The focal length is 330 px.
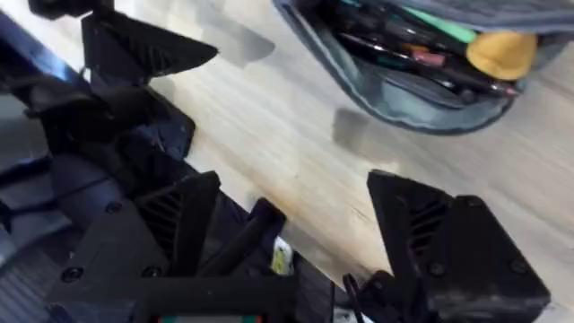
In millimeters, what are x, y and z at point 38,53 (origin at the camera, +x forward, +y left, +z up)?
(1013, 782, 320)

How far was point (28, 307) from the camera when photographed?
1490mm

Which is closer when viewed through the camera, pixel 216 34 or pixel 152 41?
pixel 152 41

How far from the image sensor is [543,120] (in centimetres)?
25.8

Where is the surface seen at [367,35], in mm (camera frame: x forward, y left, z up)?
(261, -61, 97)

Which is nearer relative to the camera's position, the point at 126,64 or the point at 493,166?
the point at 126,64

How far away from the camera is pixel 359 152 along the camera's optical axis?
0.344 metres

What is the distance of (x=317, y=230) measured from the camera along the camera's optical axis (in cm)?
40.9

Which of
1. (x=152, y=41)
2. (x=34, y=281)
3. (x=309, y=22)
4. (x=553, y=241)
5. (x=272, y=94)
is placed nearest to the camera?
(x=309, y=22)

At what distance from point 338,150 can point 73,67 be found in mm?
467

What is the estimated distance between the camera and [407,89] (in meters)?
0.248

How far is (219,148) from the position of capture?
1.443 ft

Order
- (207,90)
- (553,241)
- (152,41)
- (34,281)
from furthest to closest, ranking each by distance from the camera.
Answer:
(34,281) → (207,90) → (553,241) → (152,41)

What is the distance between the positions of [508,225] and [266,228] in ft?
0.853

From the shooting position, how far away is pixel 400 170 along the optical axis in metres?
0.329

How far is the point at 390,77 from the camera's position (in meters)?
0.255

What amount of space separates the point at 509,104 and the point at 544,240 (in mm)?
144

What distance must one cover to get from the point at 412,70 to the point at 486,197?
0.460 ft

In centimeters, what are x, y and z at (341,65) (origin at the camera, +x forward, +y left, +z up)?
(23.1, -3.5, 6.5)

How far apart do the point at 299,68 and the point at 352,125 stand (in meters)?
0.081

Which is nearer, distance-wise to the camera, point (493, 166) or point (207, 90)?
point (493, 166)

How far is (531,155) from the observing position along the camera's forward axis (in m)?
0.270

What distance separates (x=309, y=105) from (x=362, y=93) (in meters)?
0.128
